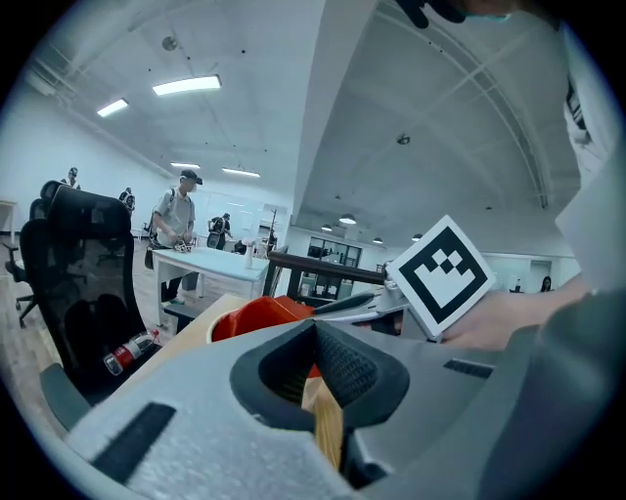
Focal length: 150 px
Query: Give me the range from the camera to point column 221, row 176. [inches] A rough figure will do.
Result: 170 in
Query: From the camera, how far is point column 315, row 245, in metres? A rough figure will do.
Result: 6.89 m
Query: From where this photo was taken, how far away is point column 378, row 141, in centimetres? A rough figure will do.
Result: 239 cm
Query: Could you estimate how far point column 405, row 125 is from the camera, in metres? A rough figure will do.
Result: 1.83 m
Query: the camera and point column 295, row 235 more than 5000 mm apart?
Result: yes
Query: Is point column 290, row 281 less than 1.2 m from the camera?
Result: yes
